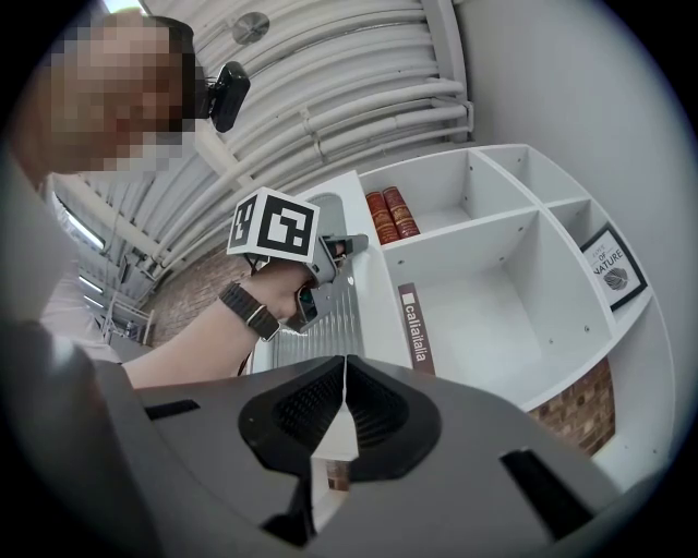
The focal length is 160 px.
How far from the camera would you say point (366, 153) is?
0.913 meters

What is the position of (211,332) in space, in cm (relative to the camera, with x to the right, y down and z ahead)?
(-13.2, 5.4, 12.7)

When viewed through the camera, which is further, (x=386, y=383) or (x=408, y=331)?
(x=408, y=331)

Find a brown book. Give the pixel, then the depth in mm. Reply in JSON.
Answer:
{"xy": [412, 326], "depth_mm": 263}

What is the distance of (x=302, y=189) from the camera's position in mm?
1125

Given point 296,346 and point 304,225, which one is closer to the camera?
point 304,225

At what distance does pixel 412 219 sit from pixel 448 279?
0.208m

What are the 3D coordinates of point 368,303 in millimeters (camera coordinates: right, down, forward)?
(31, 41, 255)

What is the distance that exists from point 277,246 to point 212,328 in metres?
0.103

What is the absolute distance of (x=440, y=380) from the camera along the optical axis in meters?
0.068

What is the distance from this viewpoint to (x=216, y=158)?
890mm

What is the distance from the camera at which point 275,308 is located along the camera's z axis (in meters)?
0.176

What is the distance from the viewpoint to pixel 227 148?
97.9 cm

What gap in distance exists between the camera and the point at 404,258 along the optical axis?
338 millimetres

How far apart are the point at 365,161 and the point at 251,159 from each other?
76.6 centimetres

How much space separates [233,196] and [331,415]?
4.766ft

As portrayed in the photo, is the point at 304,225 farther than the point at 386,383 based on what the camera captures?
Yes

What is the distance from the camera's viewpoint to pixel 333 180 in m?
0.462
